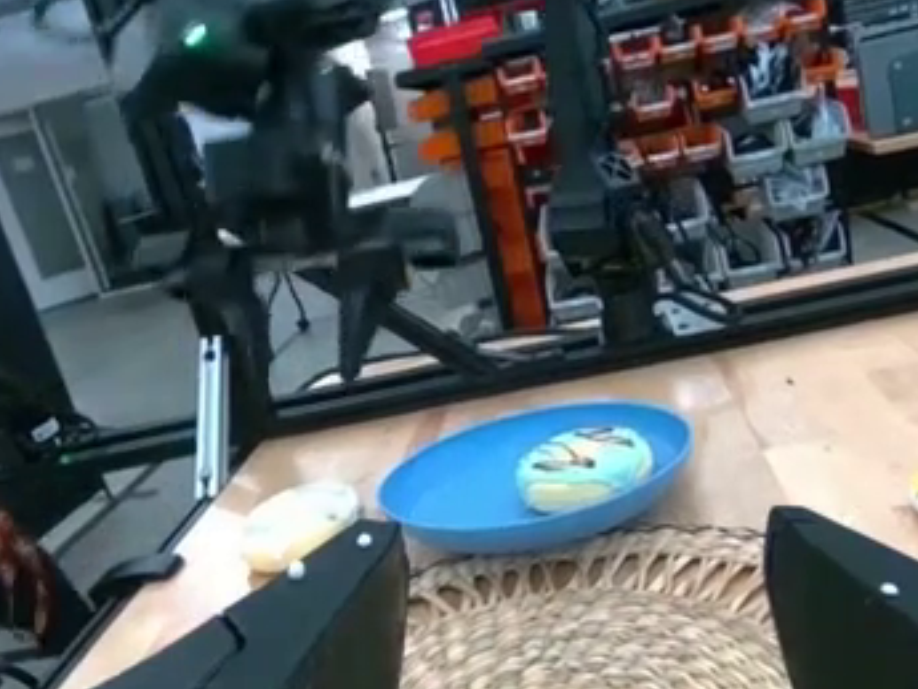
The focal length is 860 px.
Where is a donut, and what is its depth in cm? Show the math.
Location: (584, 466)
Edges: (521, 487), (647, 445)
Size in the image = √((647 - 521)² + (487 - 445)²) = 133 px
Physical size ≈ 7.7 cm
Distance = focal length · physical size / size in the image = 860 · 7.7 / 133 = 49.8 cm
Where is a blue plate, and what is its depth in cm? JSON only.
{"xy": [453, 504], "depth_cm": 53.9}
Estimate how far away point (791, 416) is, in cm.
57.9
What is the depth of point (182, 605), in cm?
51.9
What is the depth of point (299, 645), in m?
0.07
